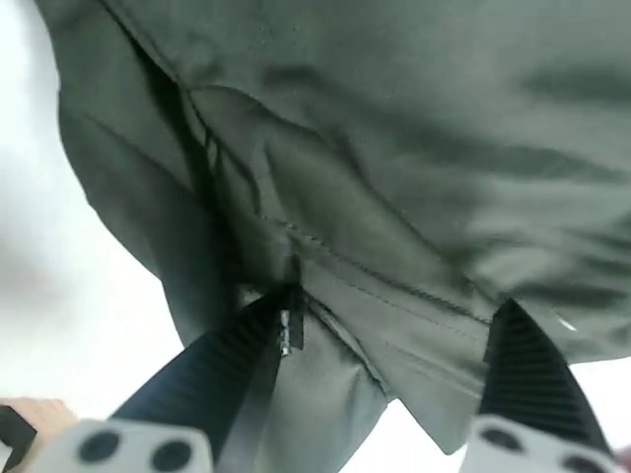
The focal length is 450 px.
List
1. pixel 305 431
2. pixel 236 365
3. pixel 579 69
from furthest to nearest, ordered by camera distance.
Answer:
pixel 305 431 → pixel 579 69 → pixel 236 365

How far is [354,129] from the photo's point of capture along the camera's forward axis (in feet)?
0.41

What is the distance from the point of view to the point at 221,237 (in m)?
0.13

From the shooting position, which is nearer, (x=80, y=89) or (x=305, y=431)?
(x=80, y=89)

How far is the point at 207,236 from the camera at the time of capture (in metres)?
0.13

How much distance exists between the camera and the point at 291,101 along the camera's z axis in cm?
12.2

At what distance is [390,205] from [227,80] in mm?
58

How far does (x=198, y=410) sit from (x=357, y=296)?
6.7 centimetres

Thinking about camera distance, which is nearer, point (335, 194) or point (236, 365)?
point (236, 365)

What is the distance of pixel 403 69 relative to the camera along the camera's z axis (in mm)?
119

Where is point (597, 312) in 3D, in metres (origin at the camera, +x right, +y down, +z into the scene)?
(0.090, 0.026, 0.141)

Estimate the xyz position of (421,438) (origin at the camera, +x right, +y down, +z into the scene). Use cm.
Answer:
(4.1, 7.7, 16.7)

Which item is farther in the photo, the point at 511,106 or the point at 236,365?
the point at 511,106

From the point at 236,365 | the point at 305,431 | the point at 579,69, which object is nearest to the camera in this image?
the point at 236,365

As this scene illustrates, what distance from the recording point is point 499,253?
5.47 inches

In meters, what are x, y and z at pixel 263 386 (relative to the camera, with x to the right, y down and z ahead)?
(-0.011, 0.037, 0.106)

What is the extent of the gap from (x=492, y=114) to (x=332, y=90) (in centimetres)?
4.5

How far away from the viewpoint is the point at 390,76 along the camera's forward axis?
0.391 ft

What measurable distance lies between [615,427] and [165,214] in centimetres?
19.4

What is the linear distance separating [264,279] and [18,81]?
0.277 ft

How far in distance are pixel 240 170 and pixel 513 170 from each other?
7.8 centimetres

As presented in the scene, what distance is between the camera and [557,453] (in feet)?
0.24

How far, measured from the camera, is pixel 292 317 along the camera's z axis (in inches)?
4.94
